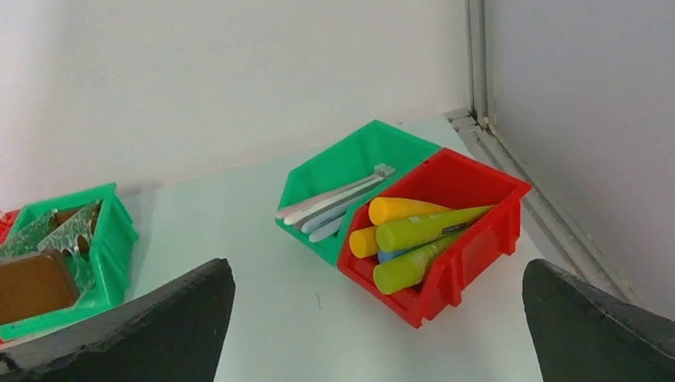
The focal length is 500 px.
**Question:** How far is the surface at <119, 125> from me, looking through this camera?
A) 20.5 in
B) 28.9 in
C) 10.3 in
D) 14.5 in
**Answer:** B

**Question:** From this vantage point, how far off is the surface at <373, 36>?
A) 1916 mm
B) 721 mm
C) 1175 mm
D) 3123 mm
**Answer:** B

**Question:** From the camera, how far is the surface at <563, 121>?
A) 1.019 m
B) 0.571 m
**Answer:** B

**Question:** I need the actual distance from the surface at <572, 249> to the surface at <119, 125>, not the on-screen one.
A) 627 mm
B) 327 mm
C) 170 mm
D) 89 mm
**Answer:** A

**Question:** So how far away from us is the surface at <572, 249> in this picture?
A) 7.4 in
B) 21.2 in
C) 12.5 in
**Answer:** B

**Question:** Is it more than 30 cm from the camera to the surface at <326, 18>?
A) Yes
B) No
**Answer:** A

